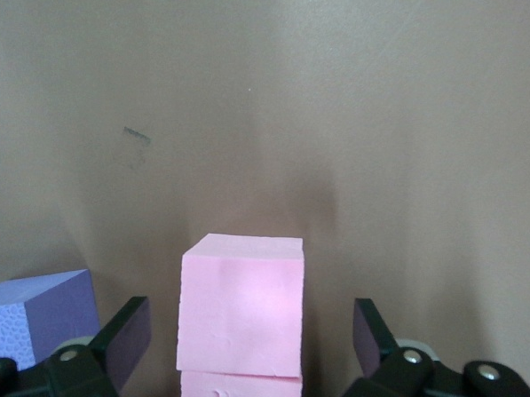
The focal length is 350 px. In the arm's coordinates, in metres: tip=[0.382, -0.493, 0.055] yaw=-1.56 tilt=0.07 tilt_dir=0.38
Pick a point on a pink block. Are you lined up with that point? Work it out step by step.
Pink block: pixel (241, 313)
Going straight down, the gripper lands at: (252, 314)
Error right in the image ~ -0.006 m
Error up in the image ~ 0.000 m
Image right, in the arm's axes = (cos(yaw), sin(yaw)) = (cos(-1.56), sin(-1.56)) = (0.011, -1.000)
Image up, in the arm's axes = (-sin(yaw), cos(yaw)) = (1.000, 0.011)
Move = error right * image right + error up * image up = -0.006 * (0.011, -1.000) + 0.000 * (1.000, 0.011) = (0.000, 0.006) m
New position = tip + move = (0.382, -0.493) + (0.000, 0.006) = (0.382, -0.487) m
Distance to move = sqrt(0.000**2 + 0.006**2) = 0.006 m
Lined up (within 0.02 m)? 0.006 < 0.02, so yes
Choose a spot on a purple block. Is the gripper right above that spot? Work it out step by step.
Purple block: pixel (39, 317)
Going straight down, the gripper lands at: (252, 314)
Error right in the image ~ -0.116 m
Error up in the image ~ -0.005 m
Image right, in the arm's axes = (cos(yaw), sin(yaw)) = (cos(-1.56), sin(-1.56)) = (0.011, -1.000)
Image up, in the arm's axes = (-sin(yaw), cos(yaw)) = (1.000, 0.011)
Move = error right * image right + error up * image up = -0.116 * (0.011, -1.000) + (-0.005) * (1.000, 0.011) = (-0.006, 0.116) m
New position = tip + move = (0.382, -0.493) + (-0.006, 0.116) = (0.376, -0.377) m
Distance to move = sqrt((-0.006)**2 + 0.116**2) = 0.116 m
Lined up (within 0.02 m)? 0.116 >= 0.02, so no
